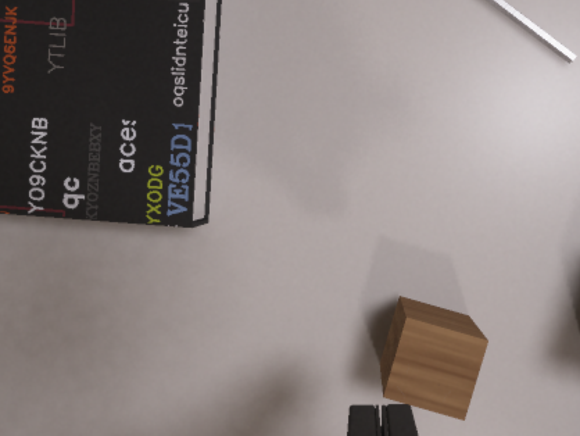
Is the book to your left, gripper-wise? (yes/no)
yes
Calculate the tool-frame translation, excluding approach, that aligns the gripper with the driver bit. Measure in cm.
About 6 centimetres to the right and 12 centimetres up.
Quick check: fingertips to the driver bit, along the approach axis, how far, in cm?
Something like 12 centimetres.
Distance the end effector must still advance to draw even with the book, in cm?
It's 10 centimetres.
